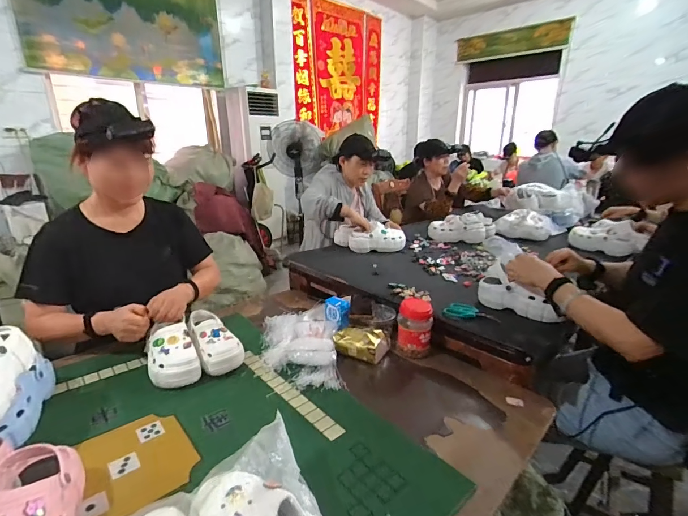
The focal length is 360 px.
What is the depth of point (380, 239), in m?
1.637
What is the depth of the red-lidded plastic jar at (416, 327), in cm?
102.4
